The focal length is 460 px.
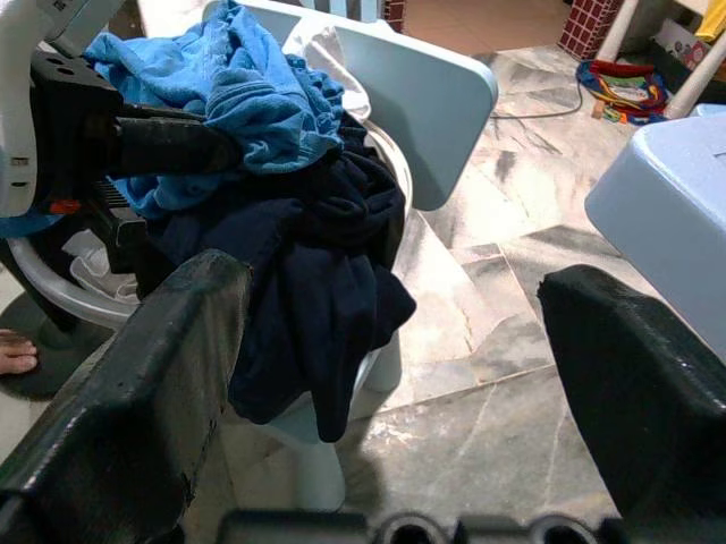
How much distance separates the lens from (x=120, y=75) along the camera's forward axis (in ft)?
1.084

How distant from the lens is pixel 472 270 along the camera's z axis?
1.158m

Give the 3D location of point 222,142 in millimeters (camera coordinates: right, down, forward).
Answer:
(-80, -72, 264)

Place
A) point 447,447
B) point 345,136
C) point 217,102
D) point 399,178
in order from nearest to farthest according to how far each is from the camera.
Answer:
1. point 217,102
2. point 345,136
3. point 399,178
4. point 447,447

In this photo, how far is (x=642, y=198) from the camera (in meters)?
0.195

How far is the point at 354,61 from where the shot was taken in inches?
19.94

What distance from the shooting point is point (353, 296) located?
0.989 feet

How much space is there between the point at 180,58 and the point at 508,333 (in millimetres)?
893

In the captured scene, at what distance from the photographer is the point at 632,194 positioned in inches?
7.83

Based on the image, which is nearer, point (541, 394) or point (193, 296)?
point (193, 296)

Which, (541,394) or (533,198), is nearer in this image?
(541,394)

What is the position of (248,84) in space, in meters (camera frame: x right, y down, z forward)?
(-0.066, -0.107, 0.268)

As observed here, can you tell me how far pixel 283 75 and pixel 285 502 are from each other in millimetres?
723

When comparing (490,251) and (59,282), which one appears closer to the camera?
(59,282)

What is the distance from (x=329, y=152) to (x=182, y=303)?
0.801 ft

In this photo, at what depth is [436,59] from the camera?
1.543 ft

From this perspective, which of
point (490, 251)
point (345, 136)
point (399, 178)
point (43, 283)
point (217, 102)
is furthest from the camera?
point (490, 251)

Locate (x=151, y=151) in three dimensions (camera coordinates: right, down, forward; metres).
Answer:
(-0.107, -0.059, 0.233)

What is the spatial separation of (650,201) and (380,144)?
308mm

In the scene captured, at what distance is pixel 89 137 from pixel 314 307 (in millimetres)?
146

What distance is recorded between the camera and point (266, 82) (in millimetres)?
278

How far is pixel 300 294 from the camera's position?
0.918 feet

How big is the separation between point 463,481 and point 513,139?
1.106 metres
